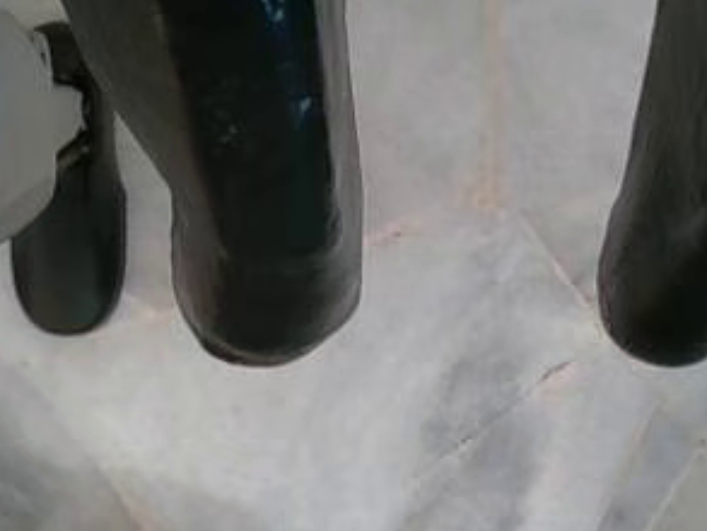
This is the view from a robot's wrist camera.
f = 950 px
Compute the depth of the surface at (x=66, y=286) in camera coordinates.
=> 59.6 centimeters.
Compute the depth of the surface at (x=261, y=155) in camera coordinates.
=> 6.7 centimeters.
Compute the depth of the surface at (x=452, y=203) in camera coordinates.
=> 64.3 centimeters.
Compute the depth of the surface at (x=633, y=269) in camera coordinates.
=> 9.2 centimeters.
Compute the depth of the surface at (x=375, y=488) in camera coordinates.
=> 64.2 centimeters.
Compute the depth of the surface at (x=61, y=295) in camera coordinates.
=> 59.8 centimeters.
